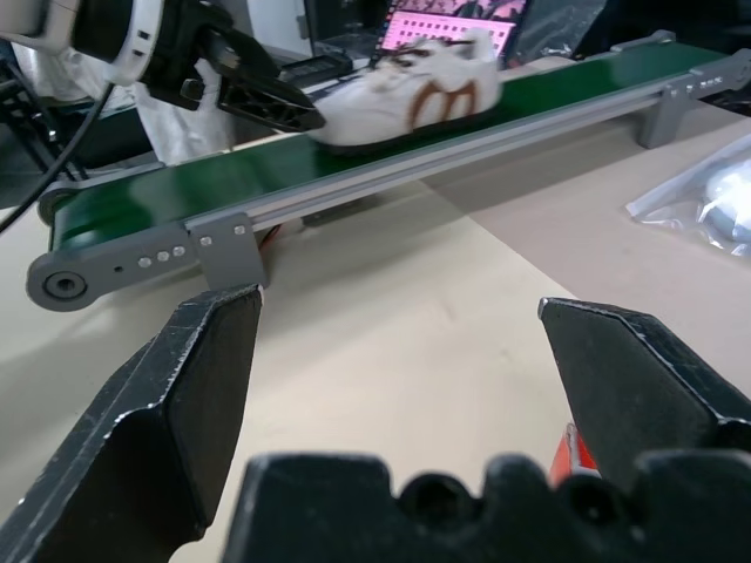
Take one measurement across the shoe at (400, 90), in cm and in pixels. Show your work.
Actual size: about 5.8 cm
Edge pixels: (390, 54), (413, 131)
Apparent size = sqrt((413 - 390)^2 + (131 - 54)^2) = 80 px
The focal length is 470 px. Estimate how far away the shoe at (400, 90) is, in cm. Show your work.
Distance = focal length * actual size / apparent size = 470 * 5.8 / 80 = 34.1 cm
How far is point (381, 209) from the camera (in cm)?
40.9
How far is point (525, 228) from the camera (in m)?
0.379
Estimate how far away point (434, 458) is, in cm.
23.0
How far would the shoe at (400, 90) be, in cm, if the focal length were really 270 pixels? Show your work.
Distance = focal length * actual size / apparent size = 270 * 5.8 / 80 = 19.6 cm
